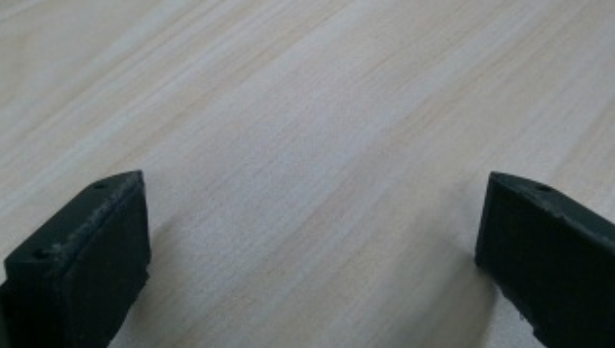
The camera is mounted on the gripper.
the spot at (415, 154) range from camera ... 125 millimetres
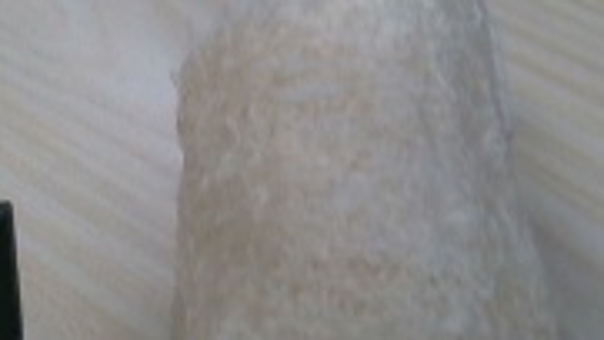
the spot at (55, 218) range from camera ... 158 millimetres
